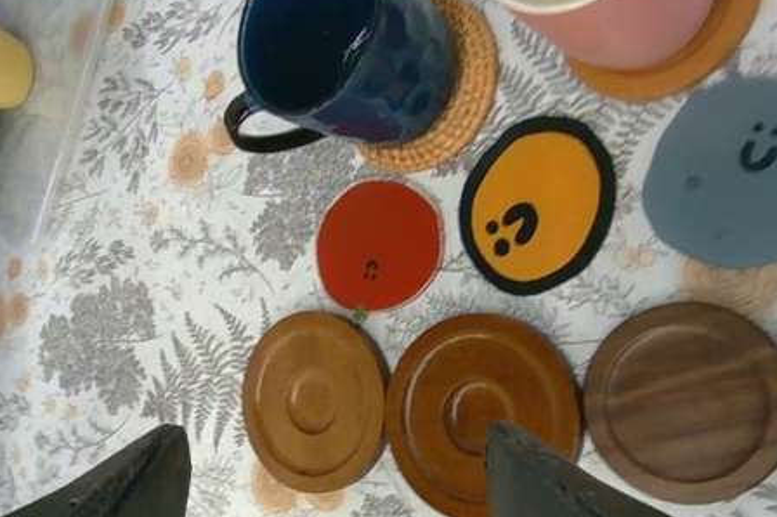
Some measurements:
Looking at the picture, would you say the grey-blue coaster at 763,153 is left or right of the black-rimmed orange coaster at 540,188?
right
With respect to the picture, does the black-rimmed orange coaster at 540,188 head down or up to reach the tan coaster at 637,85?
up
To place the cork coaster at 417,155 at the pink cup at 611,14, would a person move it down or up in the picture?
up
Ignoring left and right, is the pink cup at 611,14 up or down from the grey-blue coaster at 763,153 in the picture?
up
Keeping the tan coaster at 637,85 where it is, which way must the cork coaster at 417,155 be moved to reach it, right or left?
right
Based on this photo, does the end effector appear right of the pink cup at 611,14?
No.
